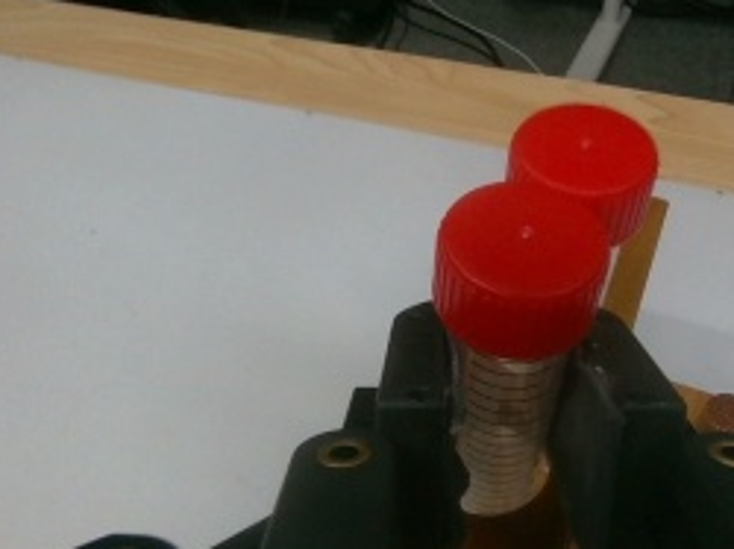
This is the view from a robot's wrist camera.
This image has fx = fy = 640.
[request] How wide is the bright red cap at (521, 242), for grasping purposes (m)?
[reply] 0.020 m
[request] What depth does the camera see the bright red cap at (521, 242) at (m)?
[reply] 0.078 m
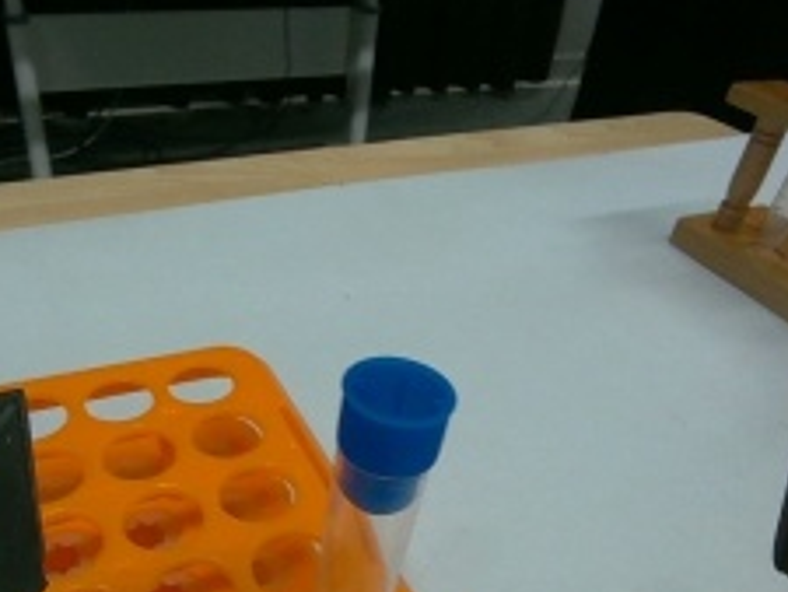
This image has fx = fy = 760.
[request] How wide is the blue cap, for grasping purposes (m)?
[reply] 0.015 m
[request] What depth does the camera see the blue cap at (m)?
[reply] 0.109 m
